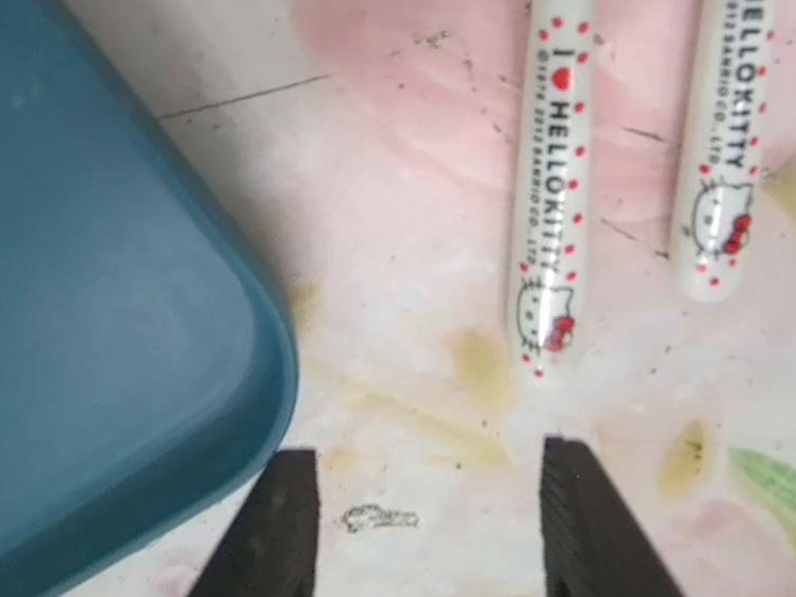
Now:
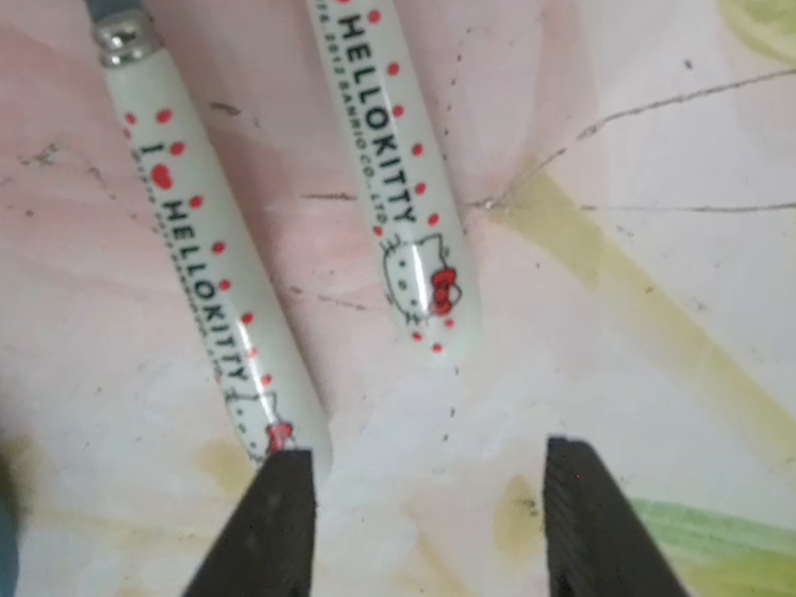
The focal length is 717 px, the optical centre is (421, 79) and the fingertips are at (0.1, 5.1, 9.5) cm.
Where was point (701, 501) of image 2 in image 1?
out of view
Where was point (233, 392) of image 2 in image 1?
[538, 281]
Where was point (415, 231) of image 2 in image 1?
[737, 176]
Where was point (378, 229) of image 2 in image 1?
[706, 168]
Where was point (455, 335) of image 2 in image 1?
[732, 274]
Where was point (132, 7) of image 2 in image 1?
out of view
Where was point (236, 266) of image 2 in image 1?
[584, 171]
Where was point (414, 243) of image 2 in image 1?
[732, 186]
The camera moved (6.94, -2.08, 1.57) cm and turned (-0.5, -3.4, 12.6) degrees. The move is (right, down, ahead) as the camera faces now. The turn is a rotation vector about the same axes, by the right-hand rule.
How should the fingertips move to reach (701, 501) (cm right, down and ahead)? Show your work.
Match in image 1: out of view, so can't triangulate
Estimated depth: about 15.7 cm
Right of the camera: about 6.1 cm
Down from the camera: about 8.7 cm
From the fingertips = (right, down, depth) - fingertips = (6.1, 8.7, 15.7) - (0.1, 5.1, 9.5) = (6.0, 3.6, 6.2) cm
Between the fingers? no
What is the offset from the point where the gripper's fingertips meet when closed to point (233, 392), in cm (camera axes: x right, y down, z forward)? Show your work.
Match in image 1: (538, 281)
Lens distortion: small
Corrected for the turn = (538, 281) rotated by (0.5, 3.4, -12.6) degrees = (623, 242)
Parallax in x = 623 - 233 = 390 px
Pixels from centre = 623 - 421 = 202 px
Depth = (focal length * move right - pixels from centre * move ahead) / parallax = (717 * 6.94 - 202 * 1.57) / 390 = (4975.98 - 317.14) / 390 = 4658.84 / 390 = 11.9 cm
Right of the camera: about -3.1 cm
Down from the camera: about 4.9 cm
From the fingertips = (right, down, depth) - fingertips = (-3.1, 4.9, 11.9) - (0.1, 5.1, 9.5) = (-3.2, -0.2, 2.4) cm
Between the fingers? no
